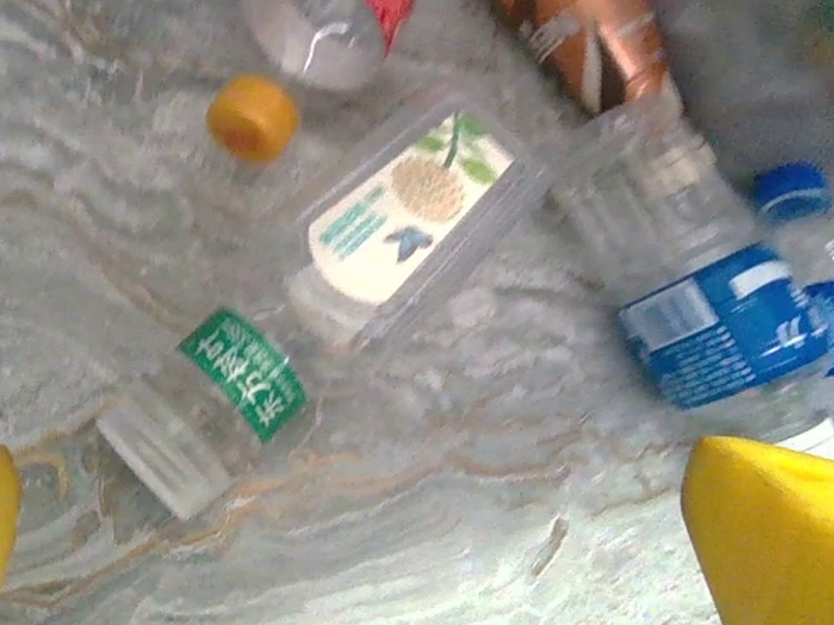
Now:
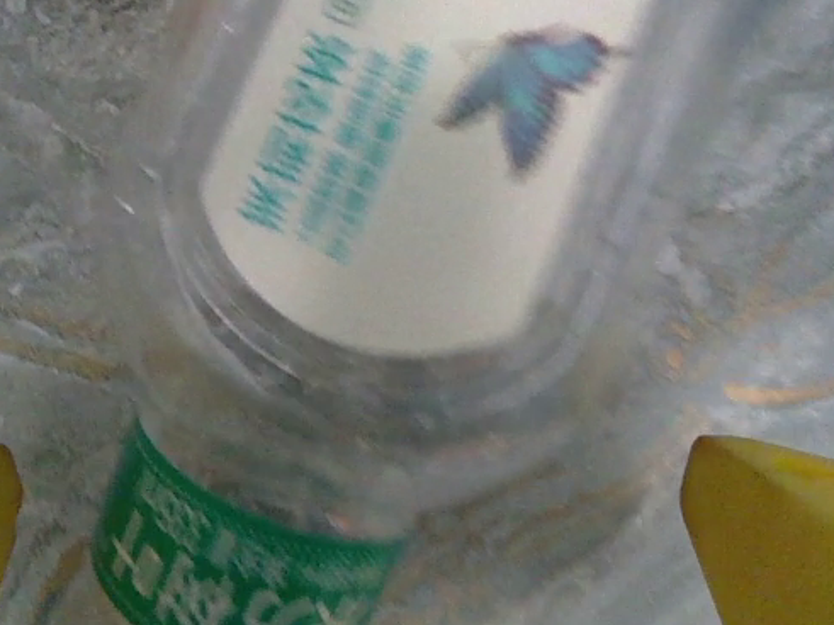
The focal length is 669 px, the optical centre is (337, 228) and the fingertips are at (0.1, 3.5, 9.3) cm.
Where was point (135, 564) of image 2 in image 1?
[209, 348]
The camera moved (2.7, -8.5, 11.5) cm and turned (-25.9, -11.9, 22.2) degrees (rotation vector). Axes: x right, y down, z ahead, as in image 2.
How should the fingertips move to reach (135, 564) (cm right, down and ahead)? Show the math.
Match in image 1: (209, 348)
Lens distortion: small
Corrected for the turn = (209, 348) rotated by (25.9, 11.9, -22.2) degrees = (343, 60)
Parallax in y = 60 - 564 = -504 px
Pixels from centre = 60 - 228 = -168 px
Depth = (focal length * move down - pixels from centre * move ahead) / parallax = (669 * (-8.5) - (-168) * 11.5) / (-504) = (-5686.5 - (-1932)) / (-504) = -3754.5 / (-504) = 7.4 cm
Right of the camera = (x - centre x) * depth / focal length = (135 - 337) * 7.4 / 669 = -2.2 cm
Down from the camera = (y - centre y) * depth / focal length = (564 - 228) * 7.4 / 669 = 3.7 cm
Offset = (right, down, depth) - fingertips = (-2.2, 3.7, 7.4) - (0.1, 3.5, 9.3) = (-2.3, 0.2, -1.9) cm
If I closed now, would that point be between the fingertips? maybe
